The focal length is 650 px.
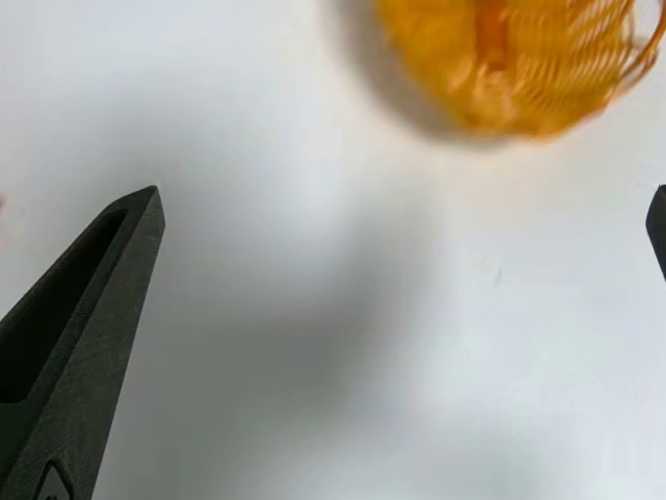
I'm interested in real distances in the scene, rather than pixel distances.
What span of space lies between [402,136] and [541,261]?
3.22 inches

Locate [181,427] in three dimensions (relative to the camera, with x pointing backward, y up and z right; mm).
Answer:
(-252, -69, -59)

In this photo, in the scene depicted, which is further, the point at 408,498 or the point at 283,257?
the point at 283,257

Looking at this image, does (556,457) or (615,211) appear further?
(615,211)

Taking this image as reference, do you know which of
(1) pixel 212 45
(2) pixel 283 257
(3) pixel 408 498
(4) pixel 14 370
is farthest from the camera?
(1) pixel 212 45

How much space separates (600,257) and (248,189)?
0.509ft

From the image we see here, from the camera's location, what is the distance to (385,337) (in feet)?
0.86

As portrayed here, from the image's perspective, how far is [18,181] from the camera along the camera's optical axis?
276mm

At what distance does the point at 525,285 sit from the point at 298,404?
0.11 metres

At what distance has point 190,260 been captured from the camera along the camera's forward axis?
0.27 m

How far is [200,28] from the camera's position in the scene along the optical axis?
11.77 inches

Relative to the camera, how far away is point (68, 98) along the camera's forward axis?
0.29m

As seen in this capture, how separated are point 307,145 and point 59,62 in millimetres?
120

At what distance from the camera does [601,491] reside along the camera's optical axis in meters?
0.25

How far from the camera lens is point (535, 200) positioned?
282mm

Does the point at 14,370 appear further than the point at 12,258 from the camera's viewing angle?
No

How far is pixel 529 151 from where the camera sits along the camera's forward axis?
288 millimetres

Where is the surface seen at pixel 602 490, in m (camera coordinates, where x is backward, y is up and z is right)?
(-0.250, -0.094, 0.106)

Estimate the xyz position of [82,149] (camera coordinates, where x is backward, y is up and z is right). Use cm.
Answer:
(-28.0, 4.4, -10.8)

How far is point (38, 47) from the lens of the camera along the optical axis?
29.4 centimetres

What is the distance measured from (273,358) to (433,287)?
0.07 m

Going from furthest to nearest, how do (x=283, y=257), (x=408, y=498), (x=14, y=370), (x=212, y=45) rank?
(x=212, y=45)
(x=283, y=257)
(x=408, y=498)
(x=14, y=370)

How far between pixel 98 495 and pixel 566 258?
0.21 metres
